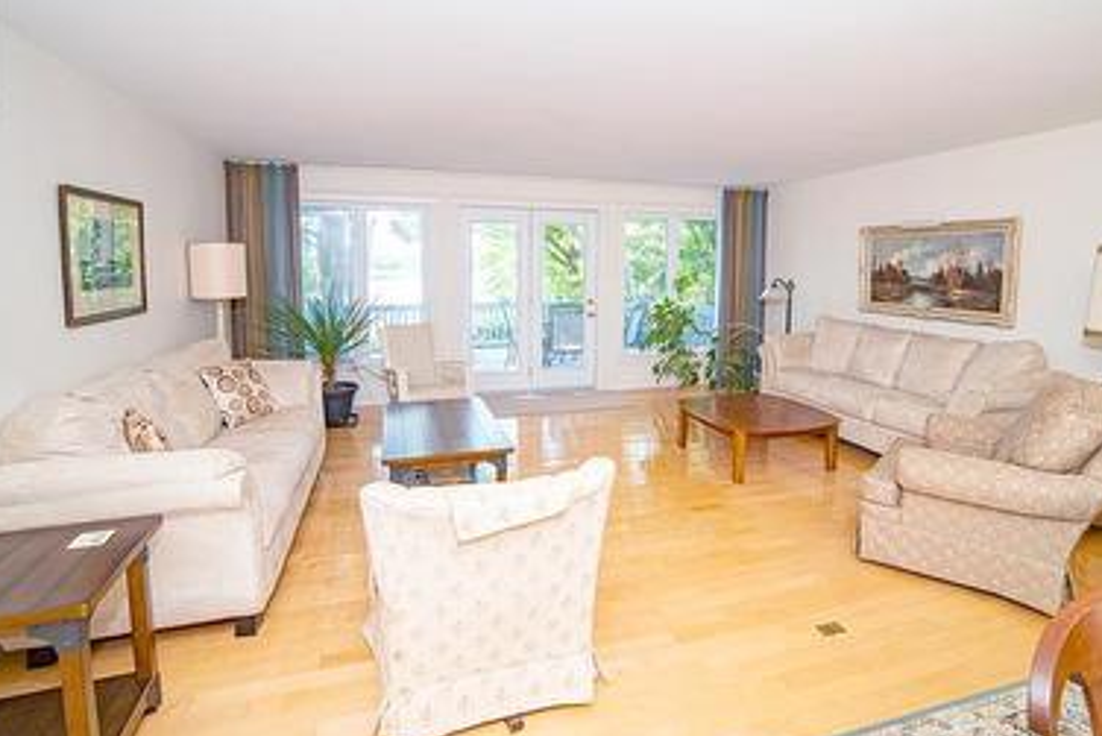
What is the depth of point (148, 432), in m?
2.707
